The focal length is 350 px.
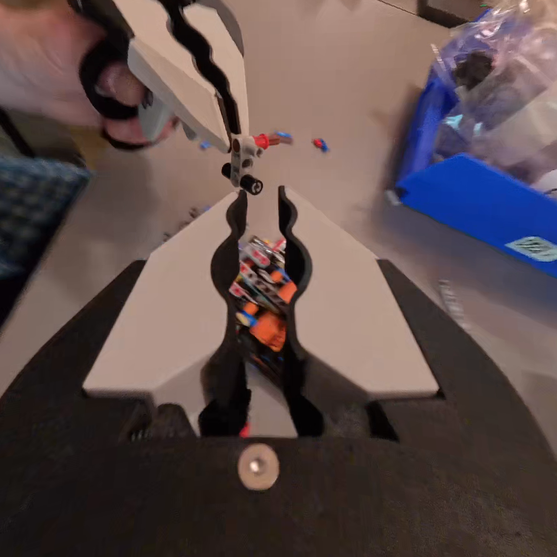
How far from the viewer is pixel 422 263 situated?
356mm

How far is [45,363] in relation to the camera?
68 millimetres

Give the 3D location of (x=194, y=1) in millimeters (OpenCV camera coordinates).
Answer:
(-49, -162, 178)

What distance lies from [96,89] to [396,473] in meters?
0.208

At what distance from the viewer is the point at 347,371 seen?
71mm

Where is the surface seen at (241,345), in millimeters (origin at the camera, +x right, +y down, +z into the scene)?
(-30, 48, 277)

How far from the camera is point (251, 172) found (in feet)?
1.100

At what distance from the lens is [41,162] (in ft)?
1.307

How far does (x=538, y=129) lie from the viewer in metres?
0.267

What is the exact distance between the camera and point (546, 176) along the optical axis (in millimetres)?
281

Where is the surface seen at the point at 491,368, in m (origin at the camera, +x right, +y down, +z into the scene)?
(0.041, 0.016, 0.073)

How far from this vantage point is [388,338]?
77mm

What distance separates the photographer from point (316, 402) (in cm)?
8.0
